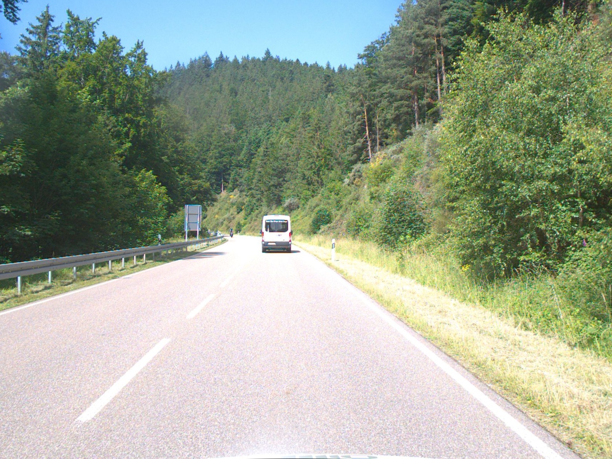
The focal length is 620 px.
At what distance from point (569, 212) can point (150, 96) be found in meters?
64.7

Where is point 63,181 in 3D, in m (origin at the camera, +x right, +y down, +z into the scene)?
(-10.51, -1.97, 26.61)

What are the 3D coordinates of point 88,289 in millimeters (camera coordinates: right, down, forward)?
(-5751, 1511, 16266)

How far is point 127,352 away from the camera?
25.3ft

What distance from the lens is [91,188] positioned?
89.0 ft

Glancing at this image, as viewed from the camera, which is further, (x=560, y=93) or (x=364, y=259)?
(x=364, y=259)

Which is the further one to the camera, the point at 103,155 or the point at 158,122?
the point at 158,122

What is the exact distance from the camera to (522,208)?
48.3ft

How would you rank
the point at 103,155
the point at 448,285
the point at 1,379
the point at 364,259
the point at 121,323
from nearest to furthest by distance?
the point at 1,379, the point at 121,323, the point at 448,285, the point at 364,259, the point at 103,155

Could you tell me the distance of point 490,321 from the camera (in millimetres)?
10671

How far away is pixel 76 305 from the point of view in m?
12.5

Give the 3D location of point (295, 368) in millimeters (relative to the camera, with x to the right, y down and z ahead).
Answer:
(-116, 1485, 6902)

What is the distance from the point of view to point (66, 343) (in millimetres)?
8261

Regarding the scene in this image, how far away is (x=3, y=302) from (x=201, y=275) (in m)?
8.14

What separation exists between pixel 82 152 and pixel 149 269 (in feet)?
21.3

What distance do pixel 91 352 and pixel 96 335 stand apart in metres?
1.27

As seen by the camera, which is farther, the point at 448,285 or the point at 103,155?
the point at 103,155

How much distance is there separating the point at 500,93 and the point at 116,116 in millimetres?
61211

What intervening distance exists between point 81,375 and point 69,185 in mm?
21278

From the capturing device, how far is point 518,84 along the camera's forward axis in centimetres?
1354

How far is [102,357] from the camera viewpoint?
24.4 ft

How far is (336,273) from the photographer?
22182 millimetres

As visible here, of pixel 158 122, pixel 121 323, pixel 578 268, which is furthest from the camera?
pixel 158 122
